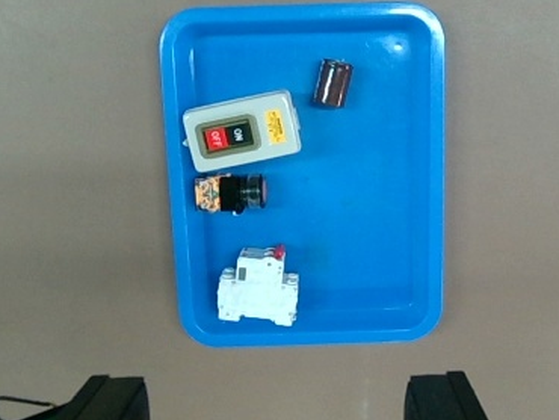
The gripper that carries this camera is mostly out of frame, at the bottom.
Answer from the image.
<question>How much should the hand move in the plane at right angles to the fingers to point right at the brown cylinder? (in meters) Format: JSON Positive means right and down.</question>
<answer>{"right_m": 0.028, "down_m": -0.132}</answer>
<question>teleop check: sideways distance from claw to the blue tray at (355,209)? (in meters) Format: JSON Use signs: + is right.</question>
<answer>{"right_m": 0.051}</answer>
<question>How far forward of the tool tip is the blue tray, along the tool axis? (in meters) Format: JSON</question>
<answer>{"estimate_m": 0.431}</answer>
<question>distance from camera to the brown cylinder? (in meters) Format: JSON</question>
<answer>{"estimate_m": 0.543}</answer>
